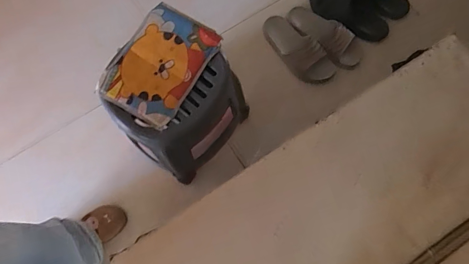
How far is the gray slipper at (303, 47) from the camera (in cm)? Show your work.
Opposite edges: (270, 16), (325, 82)
Actual size parallel to the image plane: about 28.0 cm
Apparent size = sqrt((325 - 270)^2 + (82 - 16)^2) = 86 px
Focal length: about 340 px
Depth = focal length * actual size / apparent size = 340 * 28.0 / 86 = 110.7 cm
